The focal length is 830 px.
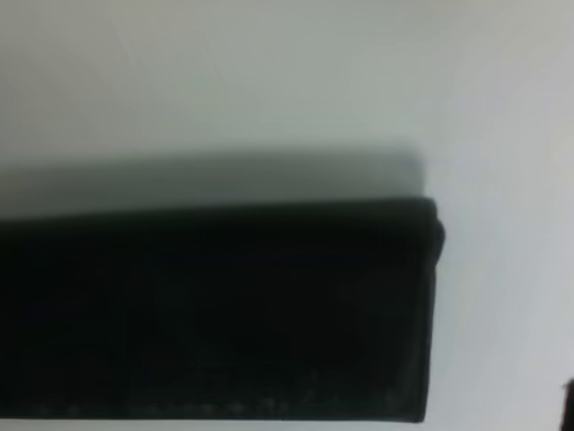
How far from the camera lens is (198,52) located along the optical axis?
10.30 inches

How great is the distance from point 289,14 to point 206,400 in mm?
122

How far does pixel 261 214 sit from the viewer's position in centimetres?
24.2

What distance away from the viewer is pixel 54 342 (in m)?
0.265

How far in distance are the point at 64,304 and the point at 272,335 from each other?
0.067 m

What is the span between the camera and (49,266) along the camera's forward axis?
0.838ft

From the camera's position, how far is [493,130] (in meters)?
0.255

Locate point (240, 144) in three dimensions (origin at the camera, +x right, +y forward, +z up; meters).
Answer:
(-0.015, 0.268, 0.023)

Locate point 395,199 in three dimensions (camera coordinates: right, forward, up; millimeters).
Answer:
(31, 236, 4)

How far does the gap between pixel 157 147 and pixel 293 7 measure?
0.205 feet

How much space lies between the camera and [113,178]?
0.279 meters

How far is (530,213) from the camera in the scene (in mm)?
261

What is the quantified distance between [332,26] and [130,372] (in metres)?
0.124

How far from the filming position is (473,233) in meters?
0.266

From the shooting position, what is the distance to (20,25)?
0.268 meters

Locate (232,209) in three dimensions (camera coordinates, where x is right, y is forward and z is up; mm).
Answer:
(-16, 250, 2)

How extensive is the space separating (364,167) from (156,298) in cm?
7.7

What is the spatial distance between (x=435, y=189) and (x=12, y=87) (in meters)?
0.140
